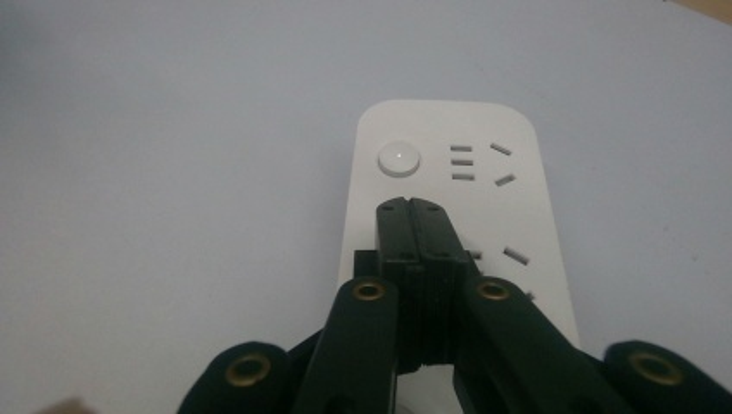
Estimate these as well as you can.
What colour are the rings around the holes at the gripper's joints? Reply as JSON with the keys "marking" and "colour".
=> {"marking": "rings around the joint holes", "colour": "brass"}
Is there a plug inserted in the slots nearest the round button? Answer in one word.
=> No
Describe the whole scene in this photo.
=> A black two-fingered gripper reaches into view from the bottom, with its jaws closed together. Beneath it is a white power strip with a round button and several slots, lying on a plain, pale surface. The lighting is rather dim.
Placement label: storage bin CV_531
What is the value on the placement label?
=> The value on the placement label is CV_531.
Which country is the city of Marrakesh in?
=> Morocco
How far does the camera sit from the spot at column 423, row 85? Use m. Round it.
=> 0.21 m
